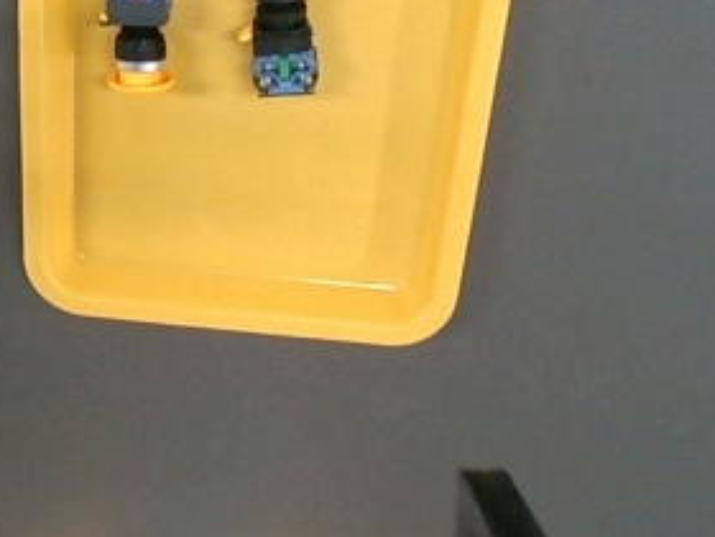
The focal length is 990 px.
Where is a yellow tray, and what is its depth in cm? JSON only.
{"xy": [210, 205], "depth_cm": 61.5}
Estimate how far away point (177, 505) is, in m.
0.706
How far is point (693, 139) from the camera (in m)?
0.573
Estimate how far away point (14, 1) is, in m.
0.577
